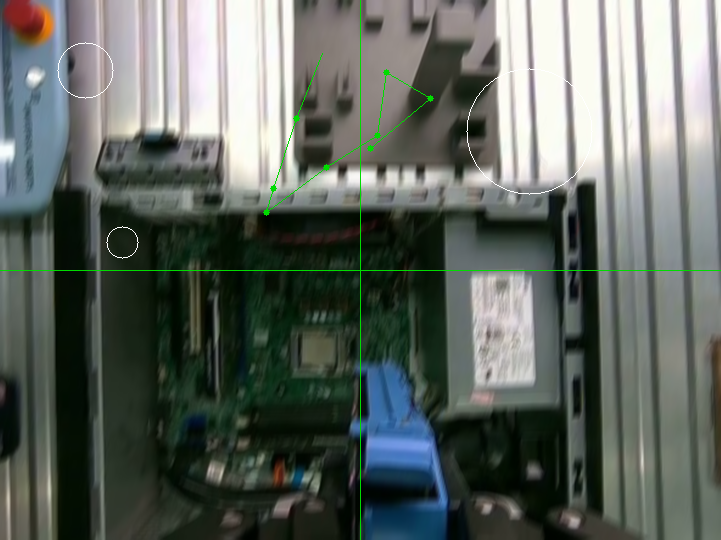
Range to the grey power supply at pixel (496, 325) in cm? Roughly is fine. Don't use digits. Thirty-three centimetres
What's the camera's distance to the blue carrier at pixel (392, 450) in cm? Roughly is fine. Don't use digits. Twelve centimetres
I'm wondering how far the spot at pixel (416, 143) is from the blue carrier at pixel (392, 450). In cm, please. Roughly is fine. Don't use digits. Forty-one centimetres
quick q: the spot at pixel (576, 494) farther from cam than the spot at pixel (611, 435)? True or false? False
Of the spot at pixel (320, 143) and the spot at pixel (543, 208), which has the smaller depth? The spot at pixel (543, 208)
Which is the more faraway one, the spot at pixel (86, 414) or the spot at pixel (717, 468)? The spot at pixel (717, 468)
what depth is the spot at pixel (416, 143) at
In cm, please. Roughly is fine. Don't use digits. Forty-nine centimetres
